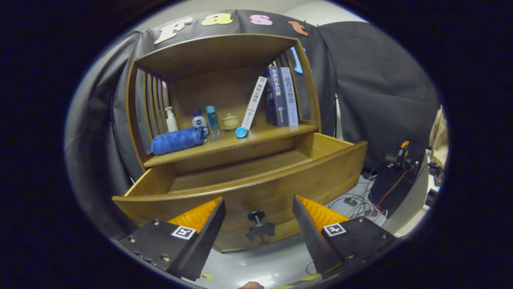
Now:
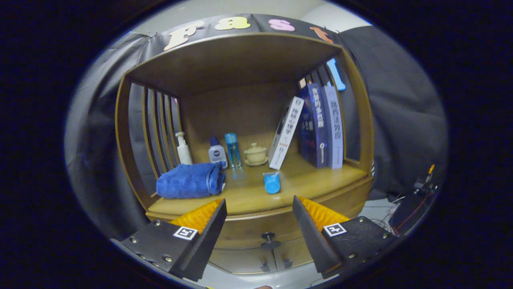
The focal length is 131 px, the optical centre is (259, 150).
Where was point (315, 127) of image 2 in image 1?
[274, 95]
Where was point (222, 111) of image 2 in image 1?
[203, 90]
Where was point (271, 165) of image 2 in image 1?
[242, 126]
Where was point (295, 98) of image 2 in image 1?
[260, 77]
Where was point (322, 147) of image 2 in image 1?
[280, 110]
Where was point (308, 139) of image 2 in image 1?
[270, 107]
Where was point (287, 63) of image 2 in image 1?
[255, 52]
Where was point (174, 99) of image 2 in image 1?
[164, 83]
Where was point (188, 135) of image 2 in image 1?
[175, 110]
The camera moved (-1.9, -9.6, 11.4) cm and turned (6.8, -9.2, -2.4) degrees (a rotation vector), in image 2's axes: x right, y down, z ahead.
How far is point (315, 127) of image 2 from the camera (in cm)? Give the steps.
Match in image 1: (274, 95)
Lens distortion: too large to triangulate
Depth by eye ≈ 32.3 cm
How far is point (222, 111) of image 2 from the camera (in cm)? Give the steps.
Match in image 1: (203, 90)
Lens distortion: too large to triangulate
Depth by eye ≈ 50.1 cm
